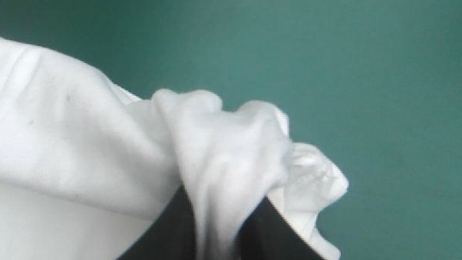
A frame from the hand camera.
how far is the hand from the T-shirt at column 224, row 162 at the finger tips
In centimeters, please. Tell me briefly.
The T-shirt at column 224, row 162 lies roughly 2.5 cm from the fingertips.
